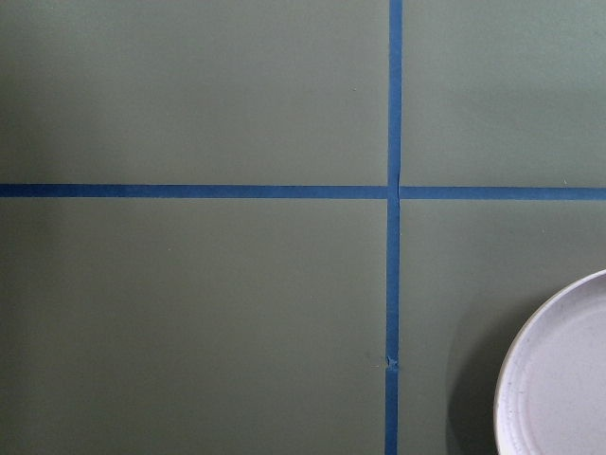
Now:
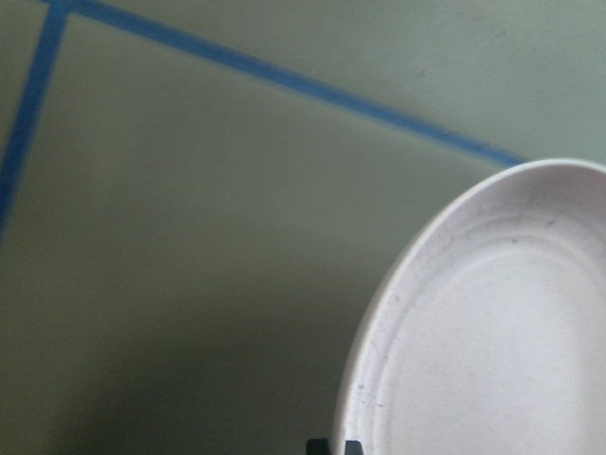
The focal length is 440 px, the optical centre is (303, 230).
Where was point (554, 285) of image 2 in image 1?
out of view
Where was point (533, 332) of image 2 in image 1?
out of view
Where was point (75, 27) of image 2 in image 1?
[397, 212]
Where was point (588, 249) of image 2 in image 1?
out of view
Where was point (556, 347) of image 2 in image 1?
out of view
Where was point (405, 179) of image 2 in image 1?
out of view
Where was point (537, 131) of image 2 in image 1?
out of view
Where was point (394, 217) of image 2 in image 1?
out of view
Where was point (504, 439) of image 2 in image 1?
out of view
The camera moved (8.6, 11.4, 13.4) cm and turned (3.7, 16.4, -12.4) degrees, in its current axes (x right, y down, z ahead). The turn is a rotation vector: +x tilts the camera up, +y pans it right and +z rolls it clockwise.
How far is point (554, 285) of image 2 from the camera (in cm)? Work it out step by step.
Match in image 1: out of view, so can't triangulate
Estimated depth ≈ 22.4 cm
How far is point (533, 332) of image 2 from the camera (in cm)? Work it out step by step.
Match in image 1: out of view, so can't triangulate
Estimated depth ≈ 21.9 cm
